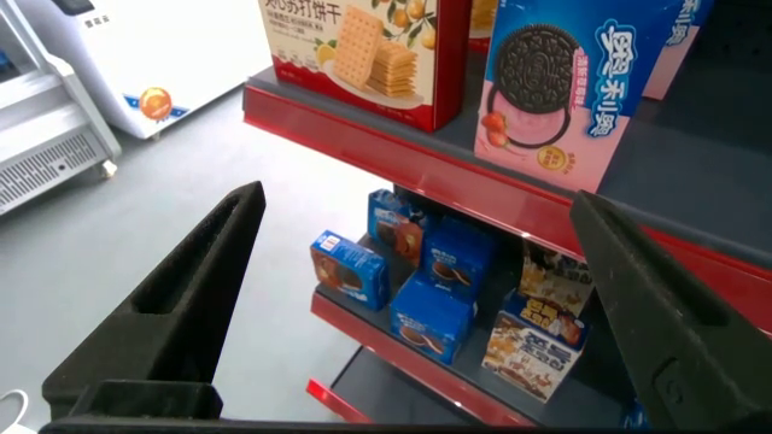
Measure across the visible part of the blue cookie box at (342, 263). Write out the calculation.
True size: about 14.8 cm
Endpoints: (311, 246), (389, 289)
Apparent size = sqrt((389 - 311)^2 + (289 - 246)^2) = 89 px
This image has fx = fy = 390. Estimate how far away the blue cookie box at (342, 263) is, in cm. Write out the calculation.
Depth = focal length * true size / apparent size = 390 * 14.8 / 89 = 64.9 cm
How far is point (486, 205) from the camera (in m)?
0.31
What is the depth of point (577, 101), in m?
0.24
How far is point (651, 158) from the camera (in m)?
0.30
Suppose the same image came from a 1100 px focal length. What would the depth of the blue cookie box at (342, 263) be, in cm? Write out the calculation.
Depth = focal length * true size / apparent size = 1100 * 14.8 / 89 = 182.9 cm
